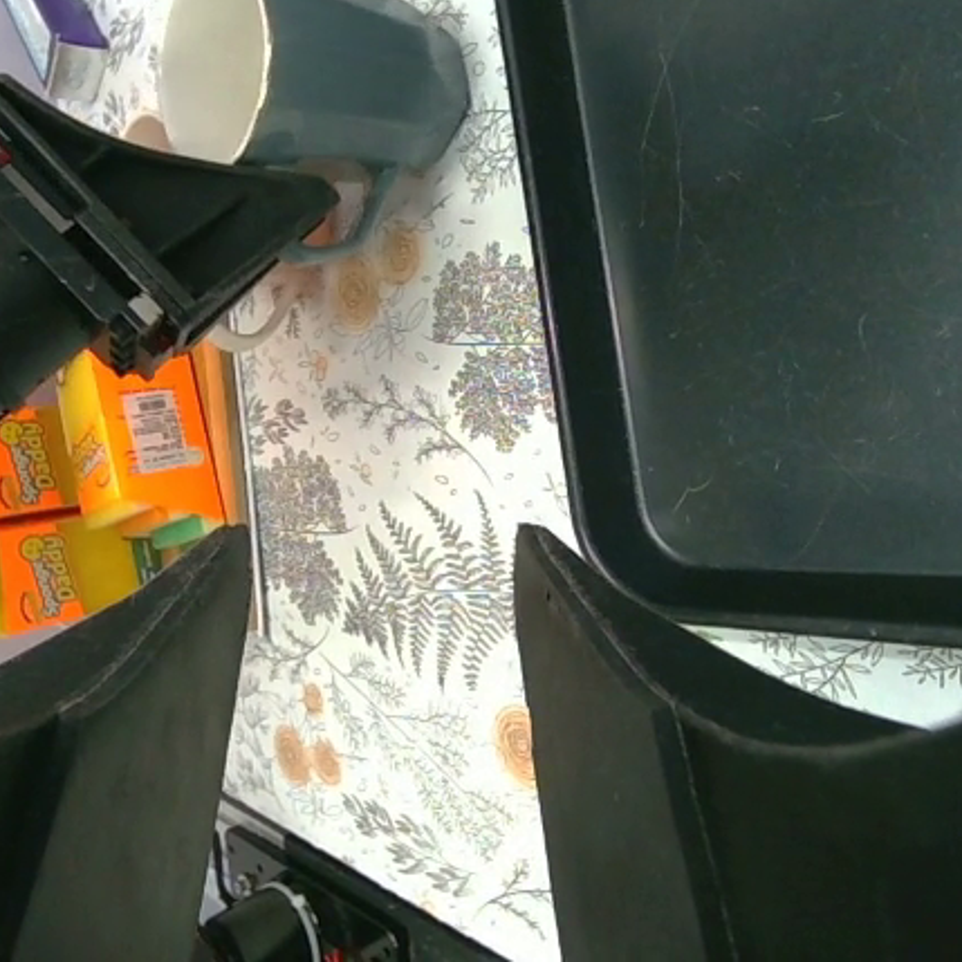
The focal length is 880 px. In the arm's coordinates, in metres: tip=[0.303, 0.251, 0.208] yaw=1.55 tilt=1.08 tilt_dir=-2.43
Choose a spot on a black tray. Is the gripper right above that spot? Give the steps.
Black tray: at (808, 108)
Where the gripper would land: (874, 436)
Offset right in the picture ≈ -0.026 m
Offset up in the picture ≈ 0.099 m
Picture right, in the arm's axes = (cos(yaw), sin(yaw)) = (cos(1.55), sin(1.55)) = (0.021, 1.000)
Picture up, in the arm's axes = (-sin(yaw), cos(yaw)) = (-1.000, 0.021)
Move = offset right × picture right + offset up × picture up = -0.026 × (0.021, 1.000) + 0.099 × (-1.000, 0.021) = (-0.100, -0.024) m
Target = tip + move = (0.303, 0.251) + (-0.100, -0.024) = (0.203, 0.227) m
Distance to move = √((-0.100)² + (-0.024)²) = 0.103 m
Lined up (within 0.02 m)? 0.103 ≥ 0.02, so no
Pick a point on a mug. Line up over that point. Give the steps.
Mug: at (290, 63)
Where the gripper would land: (874, 436)
Offset right in the picture ≈ -0.158 m
Offset up in the picture ≈ 0.122 m
Picture right, in the arm's axes = (cos(yaw), sin(yaw)) = (cos(1.55), sin(1.55)) = (0.021, 1.000)
Picture up, in the arm's axes = (-sin(yaw), cos(yaw)) = (-1.000, 0.021)
Move = offset right × picture right + offset up × picture up = -0.158 × (0.021, 1.000) + 0.122 × (-1.000, 0.021) = (-0.125, -0.155) m
Target = tip + move = (0.303, 0.251) + (-0.125, -0.155) = (0.178, 0.096) m
Distance to move = √((-0.125)² + (-0.155)²) = 0.199 m
Lined up to begin with (within 0.02 m)? 0.199 ≥ 0.02, so no
